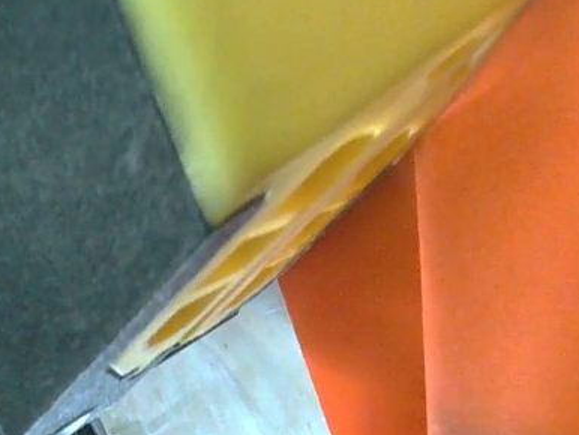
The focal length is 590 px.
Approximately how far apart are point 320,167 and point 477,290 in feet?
0.10

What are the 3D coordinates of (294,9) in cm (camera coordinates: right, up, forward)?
(0.0, 1.4, 4.1)

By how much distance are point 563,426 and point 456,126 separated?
1.48 inches

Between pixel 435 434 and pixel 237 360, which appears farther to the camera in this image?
pixel 237 360

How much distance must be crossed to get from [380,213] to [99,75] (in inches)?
2.16

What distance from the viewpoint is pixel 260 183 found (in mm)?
41

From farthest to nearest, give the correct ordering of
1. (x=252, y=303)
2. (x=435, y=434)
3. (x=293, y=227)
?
1. (x=252, y=303)
2. (x=435, y=434)
3. (x=293, y=227)

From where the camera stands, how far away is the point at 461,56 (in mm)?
52

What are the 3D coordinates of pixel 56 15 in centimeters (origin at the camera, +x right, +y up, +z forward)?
(-1.7, 1.4, 4.2)

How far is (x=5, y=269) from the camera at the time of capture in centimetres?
4.9

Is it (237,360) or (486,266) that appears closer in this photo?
(486,266)

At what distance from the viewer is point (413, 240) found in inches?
3.31

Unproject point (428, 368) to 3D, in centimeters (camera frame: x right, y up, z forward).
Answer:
(2.0, -2.2, 8.6)

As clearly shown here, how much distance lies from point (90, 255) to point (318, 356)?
0.229 ft

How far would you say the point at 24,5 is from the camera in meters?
0.04

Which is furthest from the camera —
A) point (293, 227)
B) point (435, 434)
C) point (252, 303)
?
point (252, 303)

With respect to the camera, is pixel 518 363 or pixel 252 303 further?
pixel 252 303

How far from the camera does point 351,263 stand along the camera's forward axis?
0.313 ft

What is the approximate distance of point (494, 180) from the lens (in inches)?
2.56

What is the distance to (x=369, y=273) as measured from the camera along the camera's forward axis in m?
0.09

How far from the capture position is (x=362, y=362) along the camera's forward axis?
3.93 inches

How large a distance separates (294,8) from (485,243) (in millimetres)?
39
